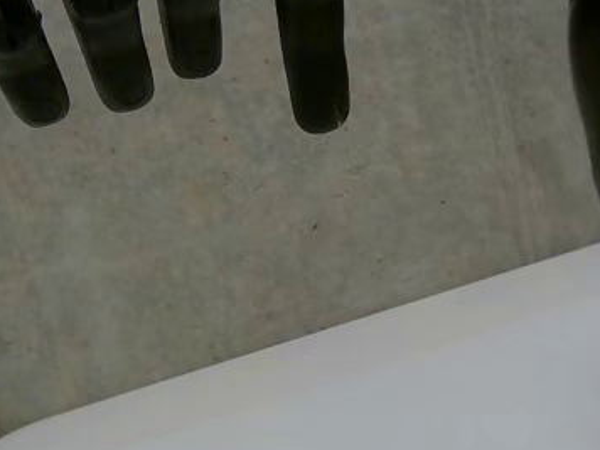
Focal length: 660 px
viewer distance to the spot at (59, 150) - 24in
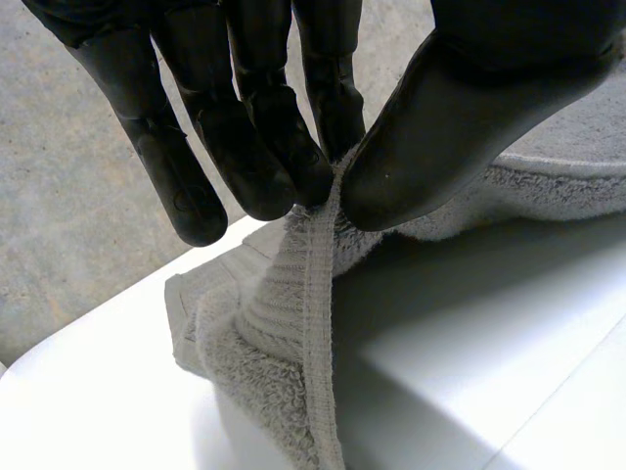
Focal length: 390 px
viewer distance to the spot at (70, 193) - 21in
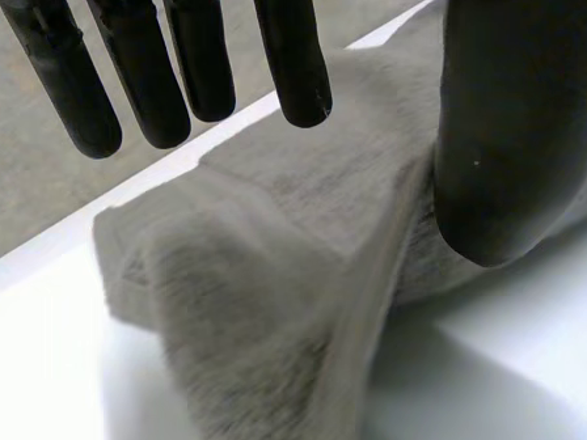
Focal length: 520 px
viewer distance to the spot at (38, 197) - 21in
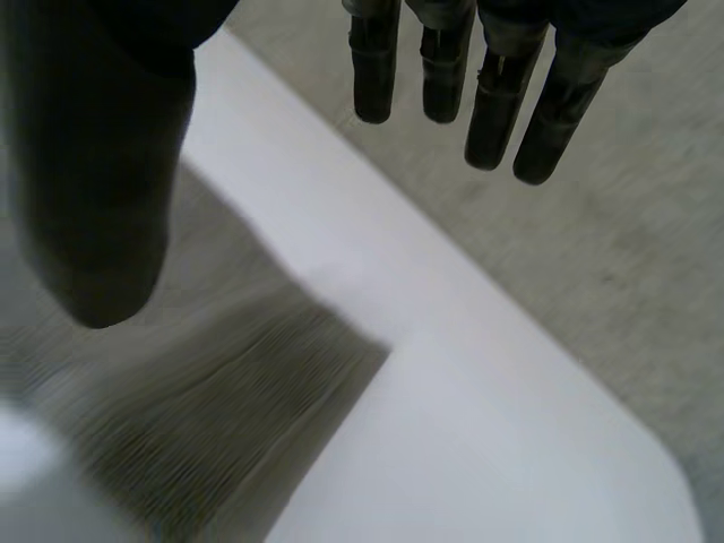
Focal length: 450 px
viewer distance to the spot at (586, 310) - 23in
